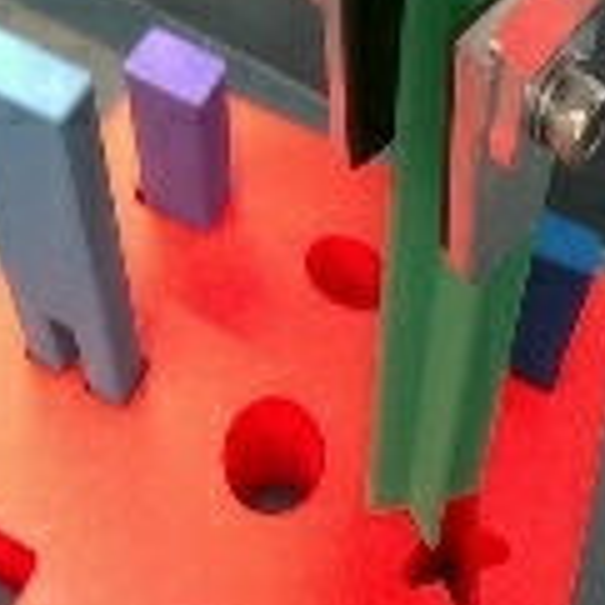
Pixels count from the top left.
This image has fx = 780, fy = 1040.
Checking: how far is the spot at pixel (122, 557) from my camera right now?
25.9 cm
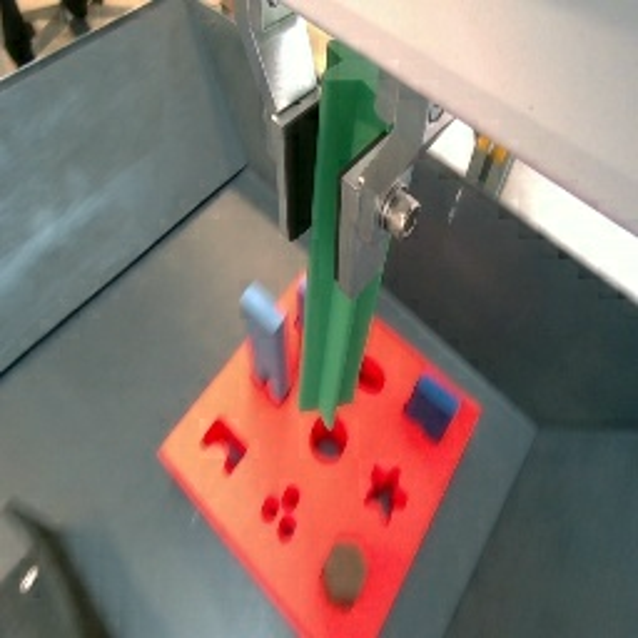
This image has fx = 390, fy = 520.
Checking: how far is the spot at pixel (482, 190) from my camera right now?
38.3 cm
